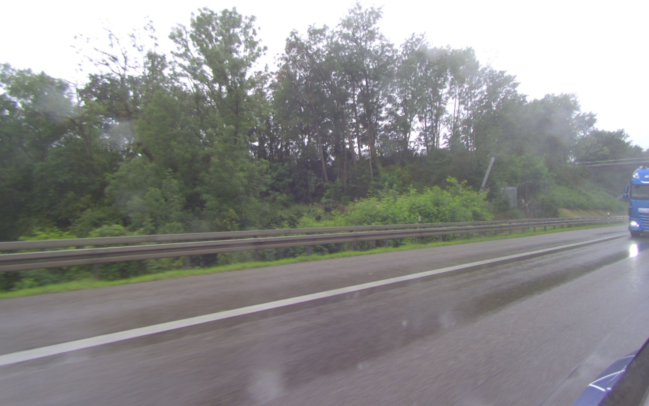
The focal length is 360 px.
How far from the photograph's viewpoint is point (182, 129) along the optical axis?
24.2 m

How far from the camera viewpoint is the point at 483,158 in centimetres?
4172

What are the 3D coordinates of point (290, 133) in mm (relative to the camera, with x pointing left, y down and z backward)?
(4662, -9022, -48962)

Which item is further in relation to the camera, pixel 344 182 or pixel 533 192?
pixel 344 182

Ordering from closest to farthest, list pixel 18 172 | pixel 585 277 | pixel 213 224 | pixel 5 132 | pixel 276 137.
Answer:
pixel 585 277
pixel 213 224
pixel 5 132
pixel 18 172
pixel 276 137

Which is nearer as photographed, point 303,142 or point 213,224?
point 213,224

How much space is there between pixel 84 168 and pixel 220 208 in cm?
2609

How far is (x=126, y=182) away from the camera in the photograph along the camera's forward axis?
23735 millimetres

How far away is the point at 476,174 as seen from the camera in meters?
42.4

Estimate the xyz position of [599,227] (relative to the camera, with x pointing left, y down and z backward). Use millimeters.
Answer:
(-22323, 1938, -30475)

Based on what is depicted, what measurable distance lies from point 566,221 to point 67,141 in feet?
163

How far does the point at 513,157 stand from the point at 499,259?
37.2m

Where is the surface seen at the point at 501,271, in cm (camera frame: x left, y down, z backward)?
(-418, 157, -876)

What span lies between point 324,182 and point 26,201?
33944mm

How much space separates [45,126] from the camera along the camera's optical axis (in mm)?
37317

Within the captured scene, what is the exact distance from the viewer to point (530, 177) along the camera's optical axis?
1590 inches

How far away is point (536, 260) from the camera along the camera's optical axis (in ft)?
35.1

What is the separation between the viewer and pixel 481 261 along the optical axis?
10.5 metres

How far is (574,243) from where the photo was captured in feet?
54.4

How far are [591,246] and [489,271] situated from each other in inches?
368

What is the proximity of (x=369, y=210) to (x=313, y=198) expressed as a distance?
29394mm

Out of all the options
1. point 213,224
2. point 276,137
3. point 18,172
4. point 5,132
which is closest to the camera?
point 213,224

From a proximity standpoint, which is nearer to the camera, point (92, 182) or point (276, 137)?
point (92, 182)
